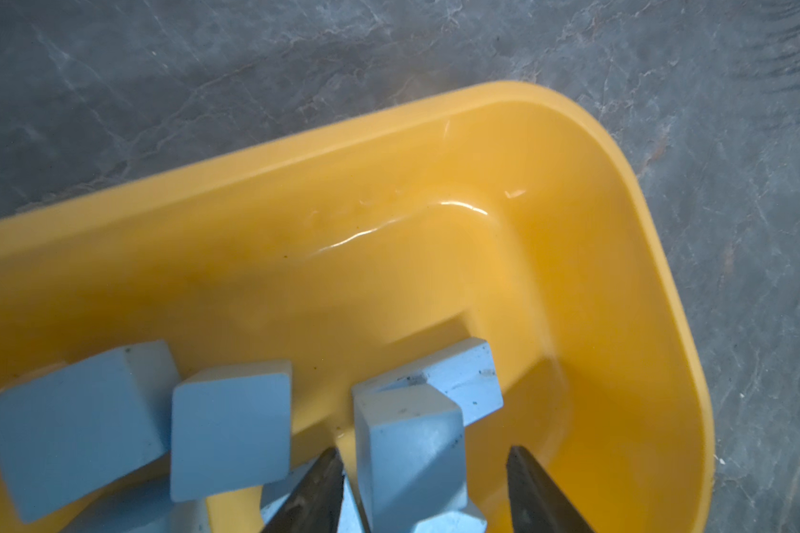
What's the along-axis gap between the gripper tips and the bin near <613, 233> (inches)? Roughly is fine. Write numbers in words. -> two inches
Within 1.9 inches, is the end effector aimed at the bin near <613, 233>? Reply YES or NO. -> NO
